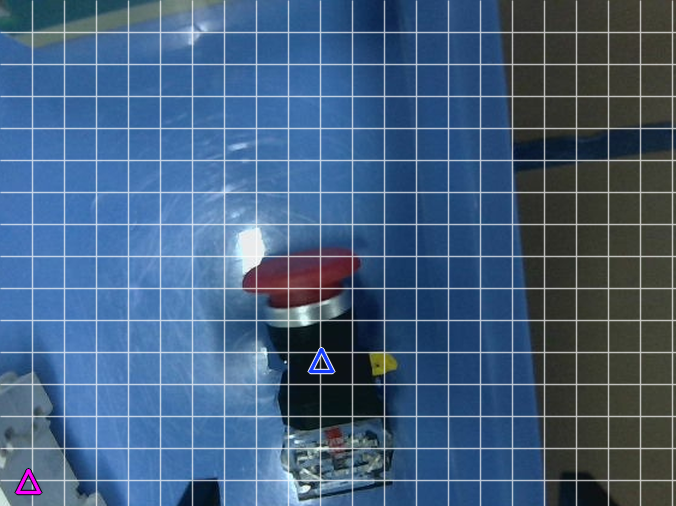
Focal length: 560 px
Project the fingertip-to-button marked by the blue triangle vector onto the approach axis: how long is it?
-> 2.4 centimetres.
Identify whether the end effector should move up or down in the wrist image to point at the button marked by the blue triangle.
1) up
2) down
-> 1
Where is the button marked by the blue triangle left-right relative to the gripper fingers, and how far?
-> 1.9 centimetres left.
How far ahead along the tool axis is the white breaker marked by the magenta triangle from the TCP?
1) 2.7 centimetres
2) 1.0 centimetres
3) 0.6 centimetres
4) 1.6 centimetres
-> 1
